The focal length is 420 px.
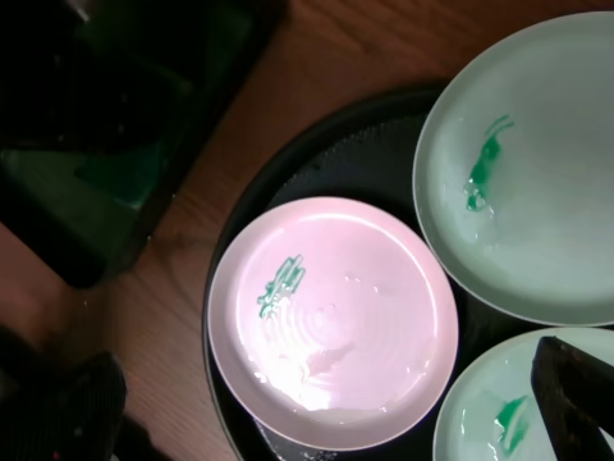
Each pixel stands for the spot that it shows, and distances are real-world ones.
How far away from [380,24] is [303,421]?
1.023 feet

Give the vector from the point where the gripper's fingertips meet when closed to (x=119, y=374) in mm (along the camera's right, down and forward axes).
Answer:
(-46, 0, 4)

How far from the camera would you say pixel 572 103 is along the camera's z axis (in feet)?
0.83

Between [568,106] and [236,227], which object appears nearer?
[568,106]

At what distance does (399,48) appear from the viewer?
0.31m

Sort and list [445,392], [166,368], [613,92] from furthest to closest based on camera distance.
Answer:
1. [166,368]
2. [445,392]
3. [613,92]

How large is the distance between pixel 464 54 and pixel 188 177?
0.24 m

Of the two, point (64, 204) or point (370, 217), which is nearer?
point (370, 217)

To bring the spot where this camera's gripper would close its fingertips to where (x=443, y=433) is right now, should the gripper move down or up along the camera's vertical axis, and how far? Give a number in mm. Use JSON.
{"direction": "down", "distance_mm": 109}

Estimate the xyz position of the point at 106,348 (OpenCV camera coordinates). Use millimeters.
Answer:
(-185, 110, 387)

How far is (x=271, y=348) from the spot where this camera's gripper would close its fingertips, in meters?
0.25

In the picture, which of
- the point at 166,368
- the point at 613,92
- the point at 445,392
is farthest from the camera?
the point at 166,368

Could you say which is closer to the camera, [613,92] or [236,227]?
[613,92]

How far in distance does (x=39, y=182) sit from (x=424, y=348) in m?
0.37

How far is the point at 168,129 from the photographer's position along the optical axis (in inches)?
13.65

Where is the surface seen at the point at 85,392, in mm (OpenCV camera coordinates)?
(-44, 32, 83)

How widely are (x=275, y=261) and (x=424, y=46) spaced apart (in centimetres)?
19.7

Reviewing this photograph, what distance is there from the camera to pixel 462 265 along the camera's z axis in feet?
0.94

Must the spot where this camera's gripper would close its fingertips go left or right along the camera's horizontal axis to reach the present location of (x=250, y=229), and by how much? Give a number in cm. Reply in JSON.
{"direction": "left", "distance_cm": 4.5}

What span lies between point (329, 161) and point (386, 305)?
0.383 feet

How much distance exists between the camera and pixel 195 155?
0.35 meters

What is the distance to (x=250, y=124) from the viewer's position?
34.1cm

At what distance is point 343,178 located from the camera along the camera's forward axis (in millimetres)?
316

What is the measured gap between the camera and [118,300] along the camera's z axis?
0.38 m

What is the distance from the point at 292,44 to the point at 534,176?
0.21 meters

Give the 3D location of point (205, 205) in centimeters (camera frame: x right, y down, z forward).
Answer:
(-8.6, -2.1, 35.4)

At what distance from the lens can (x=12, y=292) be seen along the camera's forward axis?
416 millimetres
